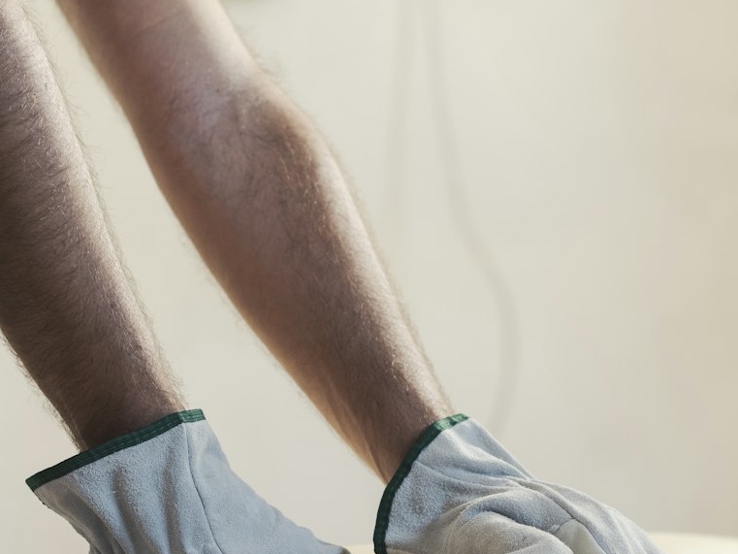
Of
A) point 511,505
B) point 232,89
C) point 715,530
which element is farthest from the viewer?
point 715,530

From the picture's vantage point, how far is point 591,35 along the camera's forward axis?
3020mm

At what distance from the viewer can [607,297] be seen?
2967 mm

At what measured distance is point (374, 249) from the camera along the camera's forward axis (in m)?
1.09

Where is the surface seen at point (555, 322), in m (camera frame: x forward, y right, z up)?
(2.96, 0.34, -0.08)

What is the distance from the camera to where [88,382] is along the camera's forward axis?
89 cm

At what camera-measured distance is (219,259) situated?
114 centimetres

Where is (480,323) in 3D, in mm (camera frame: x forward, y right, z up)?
(2957, 201, -84)

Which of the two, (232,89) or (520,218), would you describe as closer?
(232,89)

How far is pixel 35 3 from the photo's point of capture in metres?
2.83

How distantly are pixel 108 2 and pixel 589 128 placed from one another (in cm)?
187

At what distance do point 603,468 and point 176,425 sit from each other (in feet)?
7.02

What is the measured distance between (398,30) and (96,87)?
0.55 m

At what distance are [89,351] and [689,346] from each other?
2.18 m

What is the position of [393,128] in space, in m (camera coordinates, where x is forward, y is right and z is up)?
(3.00, 0.04, 0.27)

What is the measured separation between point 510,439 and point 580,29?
759 millimetres

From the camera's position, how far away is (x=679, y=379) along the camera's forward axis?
9.66 ft

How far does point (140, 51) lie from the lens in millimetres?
1199

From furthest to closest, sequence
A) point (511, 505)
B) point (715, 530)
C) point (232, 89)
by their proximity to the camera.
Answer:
point (715, 530)
point (232, 89)
point (511, 505)

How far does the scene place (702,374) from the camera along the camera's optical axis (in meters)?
2.94

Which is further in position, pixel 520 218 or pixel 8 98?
pixel 520 218

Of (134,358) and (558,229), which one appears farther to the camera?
(558,229)

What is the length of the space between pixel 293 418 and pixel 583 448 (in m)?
0.52
